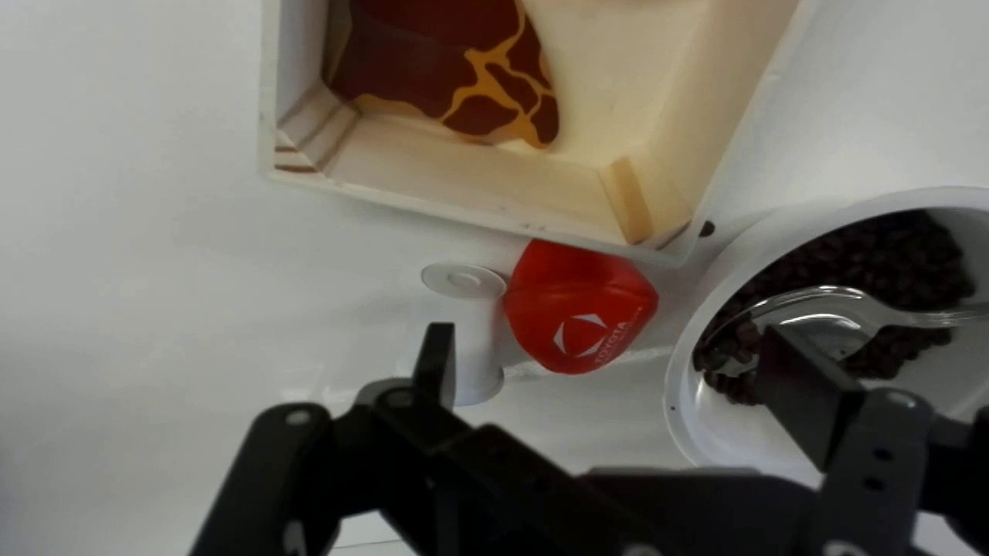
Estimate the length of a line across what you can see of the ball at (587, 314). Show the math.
Physical size ~ 5.4 cm
Endpoints: (509, 281), (636, 336)
Size in the image = sqrt((636 - 509)**2 + (336 - 281)**2) = 138 px
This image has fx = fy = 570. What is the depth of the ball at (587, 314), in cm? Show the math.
Distance = focal length * physical size / size in the image = 570 * 5.4 / 138 = 22.3 cm
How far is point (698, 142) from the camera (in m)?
0.18
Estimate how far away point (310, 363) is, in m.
0.28
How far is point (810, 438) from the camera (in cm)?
13.3
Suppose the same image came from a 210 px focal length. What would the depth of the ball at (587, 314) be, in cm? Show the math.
Distance = focal length * physical size / size in the image = 210 * 5.4 / 138 = 8.2 cm
